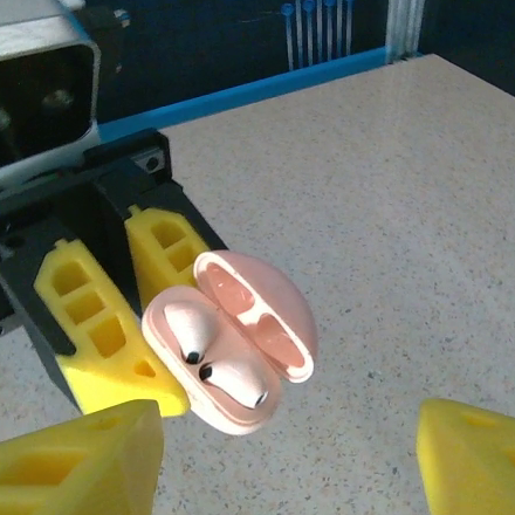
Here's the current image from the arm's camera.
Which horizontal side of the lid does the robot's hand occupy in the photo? right
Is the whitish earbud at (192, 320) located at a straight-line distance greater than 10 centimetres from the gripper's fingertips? no
